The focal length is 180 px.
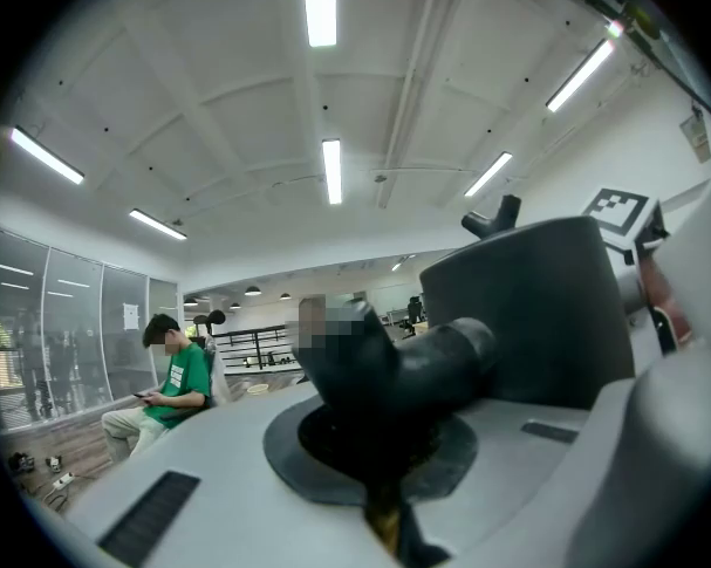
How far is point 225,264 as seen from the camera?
3691 mm

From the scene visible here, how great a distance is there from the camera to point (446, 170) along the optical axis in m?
2.403

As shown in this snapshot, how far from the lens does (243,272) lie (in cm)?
369.5

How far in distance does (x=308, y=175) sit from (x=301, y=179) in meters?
0.920

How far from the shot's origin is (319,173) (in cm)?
296.3

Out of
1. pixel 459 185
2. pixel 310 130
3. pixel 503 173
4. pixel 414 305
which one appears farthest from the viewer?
pixel 414 305

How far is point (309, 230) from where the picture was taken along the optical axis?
388.6cm

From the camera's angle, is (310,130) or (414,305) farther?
(414,305)

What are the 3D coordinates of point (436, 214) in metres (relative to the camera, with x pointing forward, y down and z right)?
(4.137, -1.791, 2.074)

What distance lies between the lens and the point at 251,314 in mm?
4800

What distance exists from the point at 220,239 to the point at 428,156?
15.991 feet

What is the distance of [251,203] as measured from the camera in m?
3.310

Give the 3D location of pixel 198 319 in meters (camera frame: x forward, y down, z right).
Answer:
(1.159, 0.284, -1.275)

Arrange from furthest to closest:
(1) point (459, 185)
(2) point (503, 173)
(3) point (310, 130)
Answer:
(1) point (459, 185) > (2) point (503, 173) > (3) point (310, 130)

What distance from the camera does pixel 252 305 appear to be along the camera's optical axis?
4856 millimetres

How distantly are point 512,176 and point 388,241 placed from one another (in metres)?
3.102

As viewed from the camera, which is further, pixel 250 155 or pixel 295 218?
pixel 295 218

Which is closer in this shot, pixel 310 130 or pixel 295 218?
pixel 310 130

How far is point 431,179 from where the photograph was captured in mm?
3238

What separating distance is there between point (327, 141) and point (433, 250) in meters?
3.332

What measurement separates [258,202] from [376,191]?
255.2cm

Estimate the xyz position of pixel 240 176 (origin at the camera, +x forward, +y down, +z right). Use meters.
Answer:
(2.631, -1.967, -2.110)

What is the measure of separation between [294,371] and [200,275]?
3.295 m
